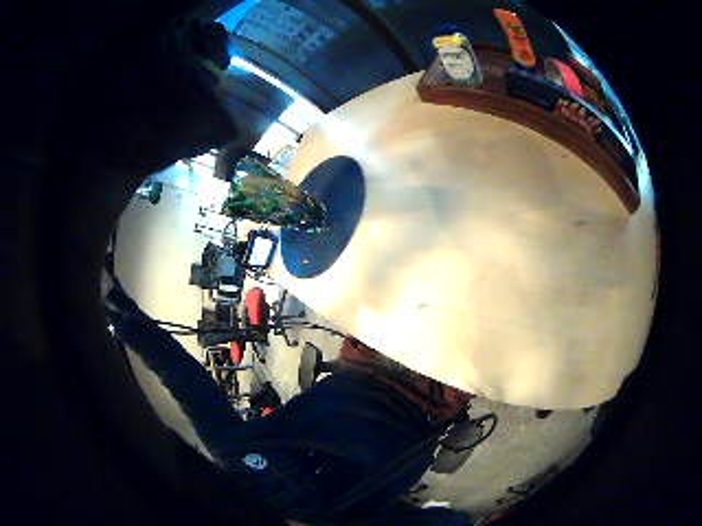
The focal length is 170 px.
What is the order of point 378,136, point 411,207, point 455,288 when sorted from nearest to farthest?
1. point 455,288
2. point 411,207
3. point 378,136

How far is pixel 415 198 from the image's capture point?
0.893ft

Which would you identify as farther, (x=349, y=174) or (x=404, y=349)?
(x=349, y=174)

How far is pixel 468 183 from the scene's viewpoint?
0.217m

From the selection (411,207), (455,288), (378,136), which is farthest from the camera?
(378,136)

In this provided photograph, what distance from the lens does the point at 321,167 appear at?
506mm

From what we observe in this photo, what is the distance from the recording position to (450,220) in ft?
0.735

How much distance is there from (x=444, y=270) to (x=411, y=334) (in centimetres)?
10.3

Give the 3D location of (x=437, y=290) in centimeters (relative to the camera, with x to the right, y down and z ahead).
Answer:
(11.4, 7.0, 21.2)

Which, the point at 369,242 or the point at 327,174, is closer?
the point at 369,242

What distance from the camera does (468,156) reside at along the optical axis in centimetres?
22.4

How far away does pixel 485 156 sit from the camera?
0.666 feet

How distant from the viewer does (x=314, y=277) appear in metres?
0.393

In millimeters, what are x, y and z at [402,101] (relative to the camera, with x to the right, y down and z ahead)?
(130, -373, 365)

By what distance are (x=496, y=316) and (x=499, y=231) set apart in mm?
107

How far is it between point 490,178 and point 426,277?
0.174m

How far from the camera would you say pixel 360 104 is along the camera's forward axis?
19.75 inches

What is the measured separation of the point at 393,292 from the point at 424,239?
9.4cm

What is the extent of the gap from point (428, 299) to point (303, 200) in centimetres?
28.8

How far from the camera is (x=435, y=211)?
243 mm

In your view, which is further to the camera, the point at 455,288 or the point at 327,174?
the point at 327,174

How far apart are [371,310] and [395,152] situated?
1.037 feet

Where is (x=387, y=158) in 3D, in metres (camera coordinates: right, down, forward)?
(0.071, -0.175, 0.341)
